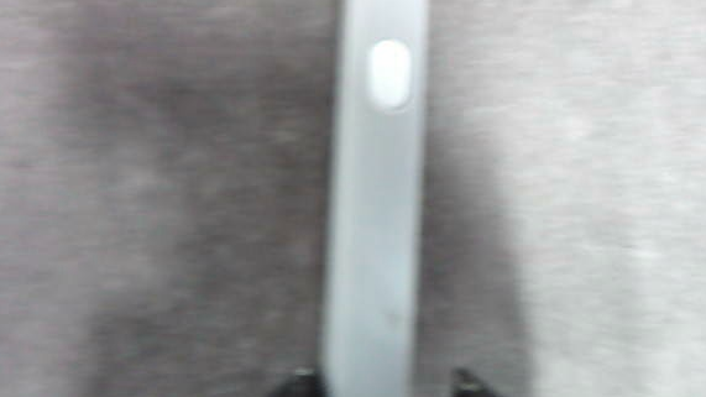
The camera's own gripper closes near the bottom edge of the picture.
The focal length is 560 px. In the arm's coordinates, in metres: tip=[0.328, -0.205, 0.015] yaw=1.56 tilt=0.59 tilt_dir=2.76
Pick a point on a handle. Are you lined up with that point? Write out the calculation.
Handle: at (375, 287)
Where the gripper would land: (383, 389)
Offset right in the image: about -0.006 m
Offset up in the image: about 0.021 m
Image right, in the arm's axes = (cos(yaw), sin(yaw)) = (cos(1.56), sin(1.56)) = (0.011, 1.000)
Image up, in the arm's axes = (-sin(yaw), cos(yaw)) = (-1.000, 0.011)
Move = offset right * image right + offset up * image up = -0.006 * (0.011, 1.000) + 0.021 * (-1.000, 0.011) = (-0.021, -0.006) m
Goal = tip + move = (0.328, -0.205) + (-0.021, -0.006) = (0.307, -0.211) m
Distance to move = sqrt((-0.021)^2 + (-0.006)^2) = 0.022 m
Lined up (within 0.02 m)? 0.022 >= 0.02, so no
